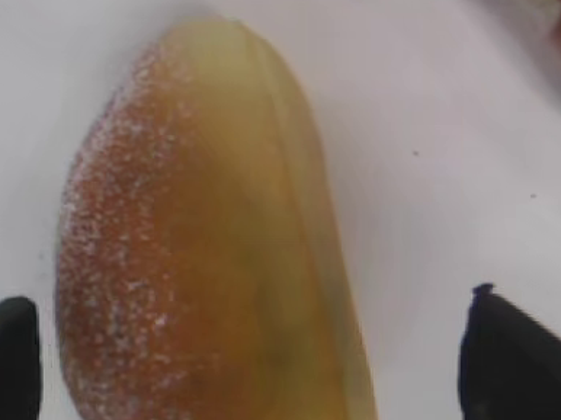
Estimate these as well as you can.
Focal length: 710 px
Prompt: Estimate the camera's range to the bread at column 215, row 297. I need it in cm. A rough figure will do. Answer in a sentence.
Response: The bread at column 215, row 297 lies at roughly 13 centimeters from the camera.

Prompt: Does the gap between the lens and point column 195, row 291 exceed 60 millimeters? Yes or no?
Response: yes

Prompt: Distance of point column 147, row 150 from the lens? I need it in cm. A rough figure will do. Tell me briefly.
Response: Point column 147, row 150 sits 13 centimeters from the camera.

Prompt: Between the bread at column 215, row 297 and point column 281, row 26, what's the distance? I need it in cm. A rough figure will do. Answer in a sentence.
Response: The estimated distance from point column 281, row 26 to the bread at column 215, row 297 is 8 centimeters.

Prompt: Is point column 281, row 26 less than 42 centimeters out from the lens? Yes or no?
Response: yes

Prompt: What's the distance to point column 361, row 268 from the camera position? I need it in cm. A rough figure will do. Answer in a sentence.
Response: The estimated depth of point column 361, row 268 from the camera is 20 centimeters.

